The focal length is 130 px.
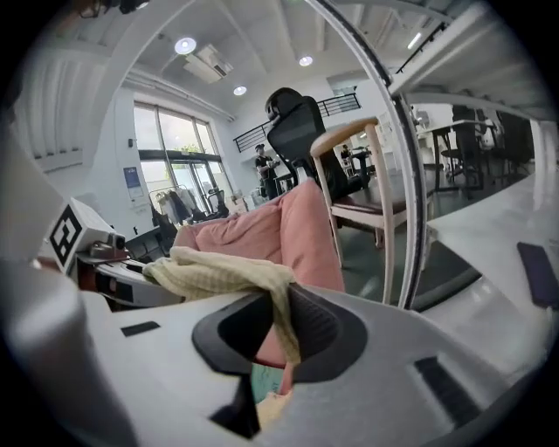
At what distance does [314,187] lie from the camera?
312 mm

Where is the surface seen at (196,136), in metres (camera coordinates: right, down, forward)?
(-3.304, -3.239, 4.097)

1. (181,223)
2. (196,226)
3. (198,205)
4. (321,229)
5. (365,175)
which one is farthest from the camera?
(198,205)

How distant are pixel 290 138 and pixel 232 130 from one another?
22.559 feet

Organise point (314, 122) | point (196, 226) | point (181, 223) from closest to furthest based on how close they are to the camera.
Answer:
point (196, 226) < point (314, 122) < point (181, 223)

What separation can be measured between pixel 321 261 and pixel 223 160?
20.564 ft

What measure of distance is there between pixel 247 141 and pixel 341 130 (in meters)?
6.866

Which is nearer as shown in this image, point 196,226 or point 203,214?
point 196,226

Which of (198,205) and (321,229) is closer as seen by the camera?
(321,229)

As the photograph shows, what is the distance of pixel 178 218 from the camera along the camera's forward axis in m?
2.584

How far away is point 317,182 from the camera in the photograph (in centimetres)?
82.5

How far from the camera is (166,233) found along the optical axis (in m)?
2.146

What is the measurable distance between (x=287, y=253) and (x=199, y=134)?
247.69 inches

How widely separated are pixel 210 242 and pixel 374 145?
0.600 m

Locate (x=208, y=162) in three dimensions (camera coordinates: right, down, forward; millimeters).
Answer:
(-2868, -2250, 4578)

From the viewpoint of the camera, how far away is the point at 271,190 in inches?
120.95

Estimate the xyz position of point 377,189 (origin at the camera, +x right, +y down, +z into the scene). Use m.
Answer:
(0.495, -0.153, 0.578)

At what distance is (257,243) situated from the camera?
38.7 centimetres

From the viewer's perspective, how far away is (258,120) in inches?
209.32

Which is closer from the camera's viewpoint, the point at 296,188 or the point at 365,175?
the point at 296,188

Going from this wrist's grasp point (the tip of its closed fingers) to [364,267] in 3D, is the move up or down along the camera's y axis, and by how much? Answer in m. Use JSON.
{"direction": "down", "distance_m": 0.238}

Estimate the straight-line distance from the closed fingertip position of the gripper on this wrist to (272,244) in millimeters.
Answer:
277

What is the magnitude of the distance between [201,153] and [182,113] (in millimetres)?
1804

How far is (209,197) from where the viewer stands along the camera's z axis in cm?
316.1

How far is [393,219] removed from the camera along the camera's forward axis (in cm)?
32.2

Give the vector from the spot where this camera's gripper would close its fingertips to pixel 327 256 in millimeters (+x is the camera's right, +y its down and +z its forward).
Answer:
(91, 13, 121)

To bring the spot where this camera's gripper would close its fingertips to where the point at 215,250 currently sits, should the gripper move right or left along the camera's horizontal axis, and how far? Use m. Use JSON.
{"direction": "left", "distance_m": 0.230}
